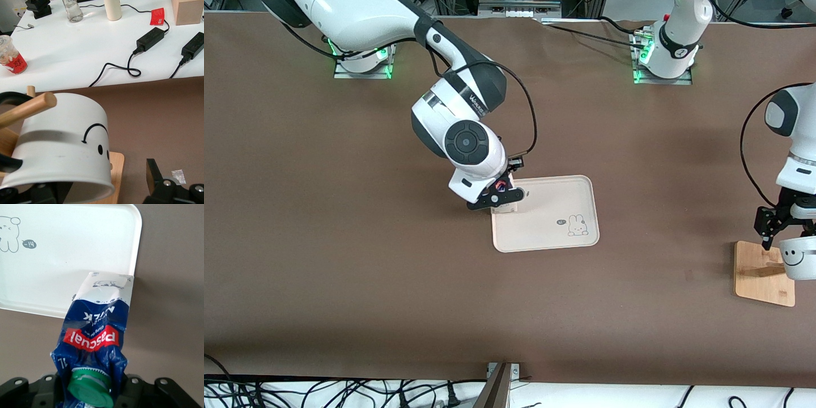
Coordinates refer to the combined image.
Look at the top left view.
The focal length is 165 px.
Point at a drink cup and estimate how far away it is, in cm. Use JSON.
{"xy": [6, 53], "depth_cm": 56.4}
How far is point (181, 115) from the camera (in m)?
0.442
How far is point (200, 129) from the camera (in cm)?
41.3
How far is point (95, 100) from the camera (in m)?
0.511
